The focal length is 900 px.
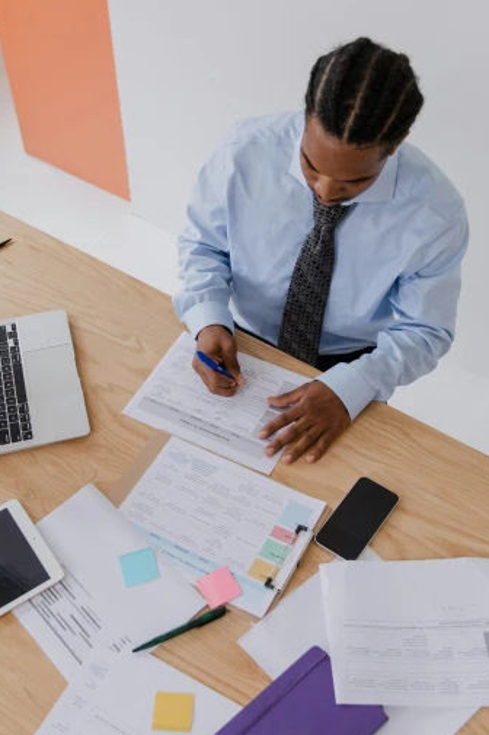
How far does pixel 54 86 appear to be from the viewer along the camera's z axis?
2.97 meters

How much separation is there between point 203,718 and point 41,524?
379 millimetres

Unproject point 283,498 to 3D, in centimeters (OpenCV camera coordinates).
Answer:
(6, 20, 136)

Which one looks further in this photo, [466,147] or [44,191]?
[44,191]

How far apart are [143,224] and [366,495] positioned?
190cm

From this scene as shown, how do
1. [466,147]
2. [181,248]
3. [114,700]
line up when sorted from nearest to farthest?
[114,700]
[181,248]
[466,147]

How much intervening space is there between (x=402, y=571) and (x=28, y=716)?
0.54 meters

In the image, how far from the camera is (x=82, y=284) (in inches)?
66.1

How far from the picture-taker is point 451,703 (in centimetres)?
116

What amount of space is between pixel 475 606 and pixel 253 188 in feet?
2.55

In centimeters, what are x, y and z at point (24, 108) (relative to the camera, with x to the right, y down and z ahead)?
(-78, -92, 314)

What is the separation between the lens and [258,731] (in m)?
1.14

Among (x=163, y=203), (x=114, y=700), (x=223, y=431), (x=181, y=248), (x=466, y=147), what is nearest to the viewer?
(x=114, y=700)

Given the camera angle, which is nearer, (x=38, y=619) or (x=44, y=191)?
(x=38, y=619)

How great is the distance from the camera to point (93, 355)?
1.57m

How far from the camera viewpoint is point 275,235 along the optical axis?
1610 millimetres

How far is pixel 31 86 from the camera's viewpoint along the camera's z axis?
3043 mm

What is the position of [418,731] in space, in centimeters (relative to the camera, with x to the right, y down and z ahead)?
(22, 46, 114)

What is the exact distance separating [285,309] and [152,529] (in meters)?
0.55

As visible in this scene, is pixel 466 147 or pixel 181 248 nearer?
pixel 181 248

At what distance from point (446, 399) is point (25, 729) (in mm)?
1672

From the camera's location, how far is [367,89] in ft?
4.16

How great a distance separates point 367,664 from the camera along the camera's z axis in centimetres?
119
